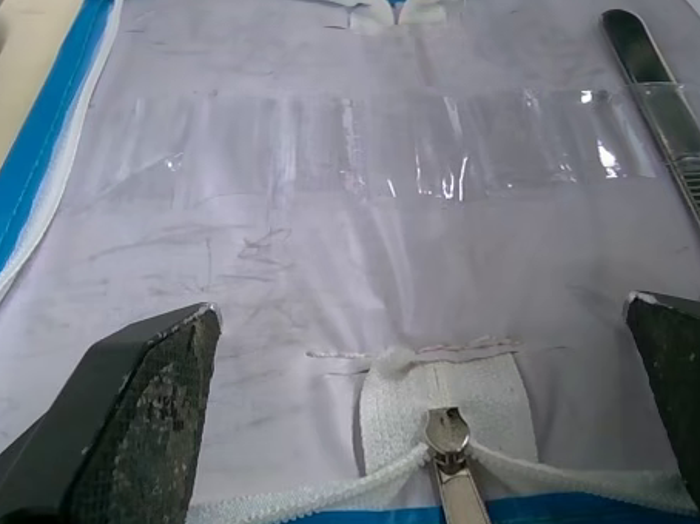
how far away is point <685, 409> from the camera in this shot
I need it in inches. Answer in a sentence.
The camera is separated from point <685, 409> by 3.2 inches.

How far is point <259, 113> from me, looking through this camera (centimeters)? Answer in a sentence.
From the lens, point <259, 113> is about 14.9 centimeters away.

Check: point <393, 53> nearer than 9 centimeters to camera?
no

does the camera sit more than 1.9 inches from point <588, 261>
yes

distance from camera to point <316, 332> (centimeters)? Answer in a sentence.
Relative to the camera, point <316, 332> sits at a depth of 10.9 centimeters.

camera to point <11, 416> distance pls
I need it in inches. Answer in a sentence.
The distance between the lens and point <11, 416> is 4.0 inches.

